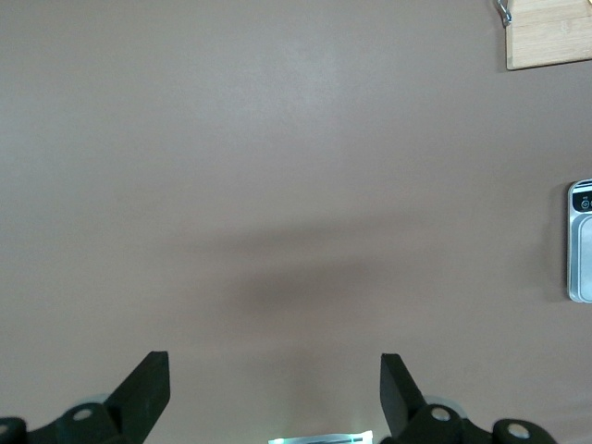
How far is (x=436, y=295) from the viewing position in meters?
0.60

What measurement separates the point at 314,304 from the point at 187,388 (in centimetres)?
28.0

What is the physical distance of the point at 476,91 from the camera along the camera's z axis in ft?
1.73

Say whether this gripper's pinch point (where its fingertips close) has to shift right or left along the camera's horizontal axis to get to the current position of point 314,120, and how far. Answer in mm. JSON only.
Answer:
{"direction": "right", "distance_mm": 34}

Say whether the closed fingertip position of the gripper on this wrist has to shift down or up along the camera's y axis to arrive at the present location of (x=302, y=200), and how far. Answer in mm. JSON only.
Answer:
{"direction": "up", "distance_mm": 103}

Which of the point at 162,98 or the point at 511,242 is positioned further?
the point at 511,242

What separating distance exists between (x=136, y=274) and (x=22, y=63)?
0.35 metres

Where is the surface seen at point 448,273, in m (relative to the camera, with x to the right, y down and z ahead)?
(0.247, 0.078, 0.592)

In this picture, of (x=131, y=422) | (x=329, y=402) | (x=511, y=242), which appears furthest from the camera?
(x=329, y=402)

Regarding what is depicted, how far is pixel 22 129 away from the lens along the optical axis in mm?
537

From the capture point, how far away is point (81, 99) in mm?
528

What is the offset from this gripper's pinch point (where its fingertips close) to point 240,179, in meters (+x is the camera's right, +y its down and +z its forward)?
(-0.081, -0.134, 0.392)

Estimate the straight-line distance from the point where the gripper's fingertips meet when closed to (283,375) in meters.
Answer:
0.51

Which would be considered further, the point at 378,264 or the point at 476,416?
the point at 476,416

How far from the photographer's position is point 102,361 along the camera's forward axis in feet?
2.06

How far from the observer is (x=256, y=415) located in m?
0.65

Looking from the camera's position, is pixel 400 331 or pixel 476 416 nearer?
pixel 400 331

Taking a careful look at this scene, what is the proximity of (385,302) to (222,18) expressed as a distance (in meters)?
0.50

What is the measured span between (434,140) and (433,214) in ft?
0.38

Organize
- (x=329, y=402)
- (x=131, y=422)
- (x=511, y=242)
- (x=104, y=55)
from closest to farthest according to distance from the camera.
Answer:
(x=131, y=422)
(x=104, y=55)
(x=511, y=242)
(x=329, y=402)

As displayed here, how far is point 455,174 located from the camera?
1.821ft

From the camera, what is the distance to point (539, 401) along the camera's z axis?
0.65 m

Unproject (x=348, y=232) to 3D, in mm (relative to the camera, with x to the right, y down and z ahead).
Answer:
(79, 11, 576)

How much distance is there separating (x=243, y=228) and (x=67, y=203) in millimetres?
281

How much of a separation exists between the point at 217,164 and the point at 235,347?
1.031 feet

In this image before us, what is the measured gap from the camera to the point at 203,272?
23.23 inches

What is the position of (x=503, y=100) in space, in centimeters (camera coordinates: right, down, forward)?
(30.6, -18.8, 53.1)
